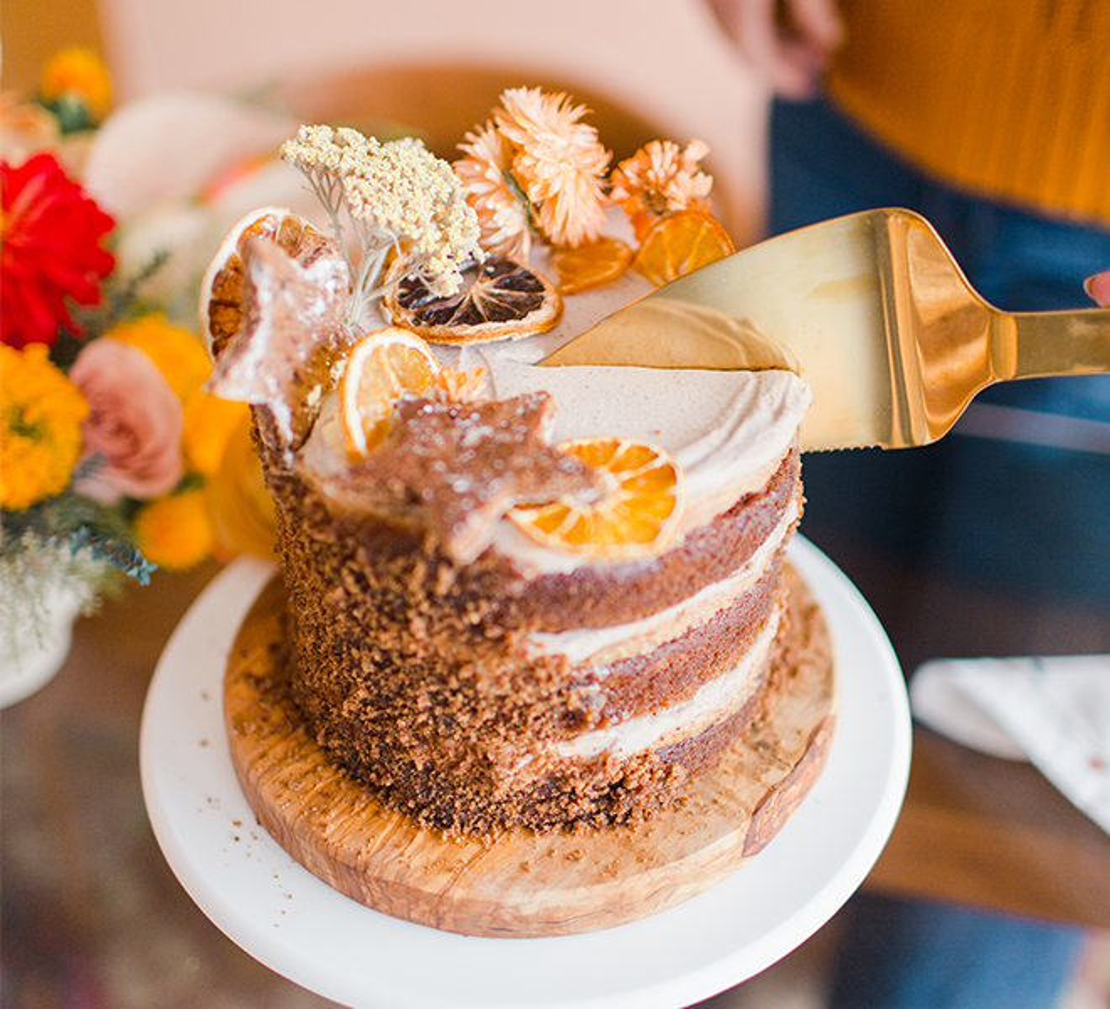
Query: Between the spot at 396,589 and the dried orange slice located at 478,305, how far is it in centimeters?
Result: About 10.3 cm.
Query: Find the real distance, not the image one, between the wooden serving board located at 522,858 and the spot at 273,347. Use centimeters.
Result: About 16.8 cm.
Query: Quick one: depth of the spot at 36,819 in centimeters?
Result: About 52.2 cm.
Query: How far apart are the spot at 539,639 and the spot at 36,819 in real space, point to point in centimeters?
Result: About 27.1 cm.
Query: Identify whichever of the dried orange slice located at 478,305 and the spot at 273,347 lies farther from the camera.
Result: The dried orange slice located at 478,305.
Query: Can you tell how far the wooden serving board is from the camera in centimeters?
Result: About 39.7 cm.
